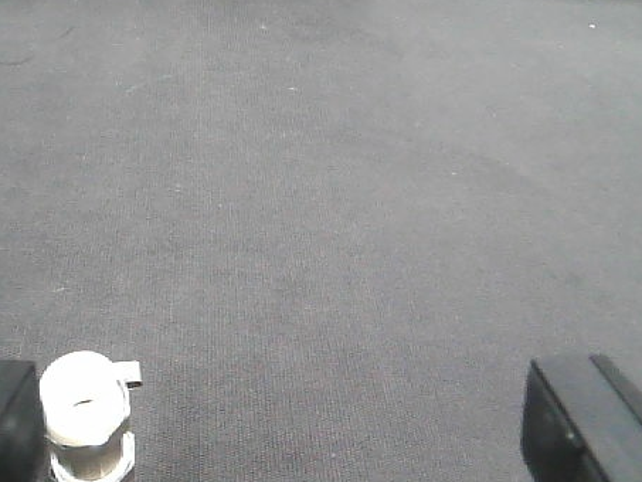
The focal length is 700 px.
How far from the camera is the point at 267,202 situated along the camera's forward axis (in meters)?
0.55

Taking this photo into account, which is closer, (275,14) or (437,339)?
(437,339)

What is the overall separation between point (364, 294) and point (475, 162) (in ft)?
0.66

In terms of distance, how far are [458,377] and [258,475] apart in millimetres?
146

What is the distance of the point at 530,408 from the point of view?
4.30 inches

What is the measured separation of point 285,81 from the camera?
0.67 meters

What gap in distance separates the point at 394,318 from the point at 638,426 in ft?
1.28

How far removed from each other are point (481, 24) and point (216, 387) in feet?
1.91

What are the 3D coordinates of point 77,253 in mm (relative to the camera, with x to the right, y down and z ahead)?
(-167, 8, 475)

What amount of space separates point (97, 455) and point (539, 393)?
25.8cm

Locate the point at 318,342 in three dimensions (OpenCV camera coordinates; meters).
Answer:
(-0.002, 0.065, 0.458)

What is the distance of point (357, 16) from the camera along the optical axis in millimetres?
791

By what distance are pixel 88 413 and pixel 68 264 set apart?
0.19 metres

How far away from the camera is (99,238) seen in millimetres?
488

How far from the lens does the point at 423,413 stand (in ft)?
1.43

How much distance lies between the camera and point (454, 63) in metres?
0.75

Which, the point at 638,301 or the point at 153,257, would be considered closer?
the point at 153,257

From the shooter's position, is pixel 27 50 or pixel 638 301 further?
pixel 27 50

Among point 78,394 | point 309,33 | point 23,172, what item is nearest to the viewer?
point 78,394

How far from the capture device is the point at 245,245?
0.51 metres

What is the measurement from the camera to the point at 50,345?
42.0 cm

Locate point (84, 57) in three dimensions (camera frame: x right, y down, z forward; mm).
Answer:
(-223, -173, 644)

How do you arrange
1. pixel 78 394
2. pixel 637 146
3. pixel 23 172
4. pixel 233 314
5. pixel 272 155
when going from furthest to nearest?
pixel 637 146 > pixel 272 155 > pixel 23 172 > pixel 233 314 > pixel 78 394
